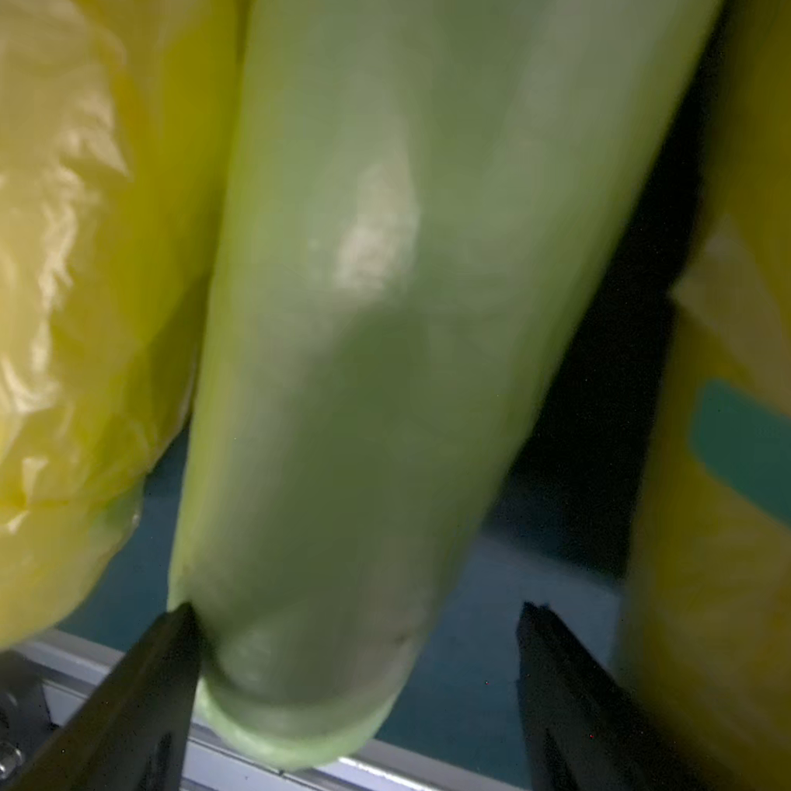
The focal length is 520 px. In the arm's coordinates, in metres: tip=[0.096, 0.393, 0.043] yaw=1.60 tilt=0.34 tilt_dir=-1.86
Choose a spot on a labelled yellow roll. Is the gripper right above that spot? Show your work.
Labelled yellow roll: pixel (24, 24)
Going straight down, the gripper lands at: (348, 646)
Error right in the image ≈ -0.032 m
Error up in the image ≈ 0.091 m
Image right, in the arm's axes = (cos(yaw), sin(yaw)) = (cos(1.60), sin(1.60)) = (-0.029, 1.000)
Image up, in the arm's axes = (-sin(yaw), cos(yaw)) = (-1.000, -0.029)
Move = error right × image right + error up × image up = -0.032 × (-0.029, 1.000) + 0.091 × (-1.000, -0.029) = (-0.090, -0.035) m
Target = tip + move = (0.096, 0.393) + (-0.090, -0.035) = (0.006, 0.358) m
Length of the move = √((-0.090)² + (-0.035)²) = 0.097 m
Lined up (within 0.02 m)? 0.097 ≥ 0.02, so no
